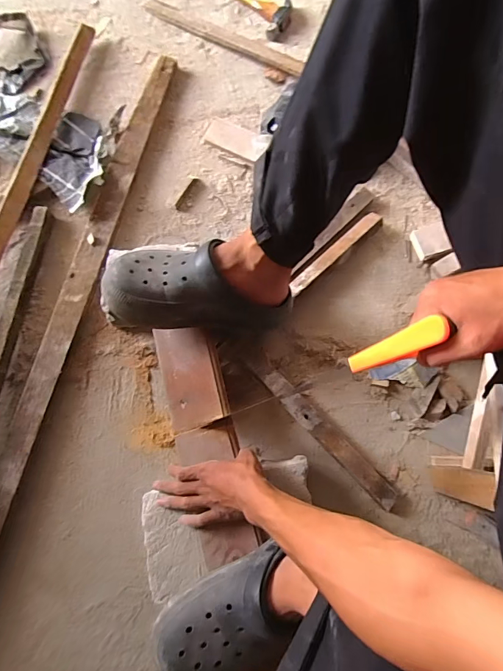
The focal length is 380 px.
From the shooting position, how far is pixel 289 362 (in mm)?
655

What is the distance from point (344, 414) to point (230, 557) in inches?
11.24

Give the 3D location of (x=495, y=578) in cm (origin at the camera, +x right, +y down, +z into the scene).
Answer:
(37.8, 37.8, 53.9)

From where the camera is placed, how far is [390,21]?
0.339 m

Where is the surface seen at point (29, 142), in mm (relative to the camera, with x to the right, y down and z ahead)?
(-399, -343, 740)

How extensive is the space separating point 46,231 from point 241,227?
35.4 centimetres

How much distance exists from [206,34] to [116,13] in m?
0.197

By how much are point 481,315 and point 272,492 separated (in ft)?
0.921

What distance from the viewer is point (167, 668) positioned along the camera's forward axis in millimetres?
400

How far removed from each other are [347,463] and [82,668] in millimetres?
507

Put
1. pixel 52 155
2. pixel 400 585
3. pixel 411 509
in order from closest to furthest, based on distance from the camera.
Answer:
1. pixel 400 585
2. pixel 411 509
3. pixel 52 155

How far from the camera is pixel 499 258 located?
0.342 metres

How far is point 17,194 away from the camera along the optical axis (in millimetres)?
715

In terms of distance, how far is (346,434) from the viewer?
2.041 ft

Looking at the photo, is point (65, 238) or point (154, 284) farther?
point (65, 238)

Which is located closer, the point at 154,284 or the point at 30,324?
the point at 154,284

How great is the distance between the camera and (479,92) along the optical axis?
0.321 m

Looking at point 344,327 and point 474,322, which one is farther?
point 344,327

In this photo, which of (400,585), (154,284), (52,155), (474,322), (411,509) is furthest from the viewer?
(52,155)

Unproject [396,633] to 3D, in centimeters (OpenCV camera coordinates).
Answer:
(9.7, 20.0, 23.3)

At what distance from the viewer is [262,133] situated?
2.497 feet

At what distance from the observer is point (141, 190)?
2.463 ft
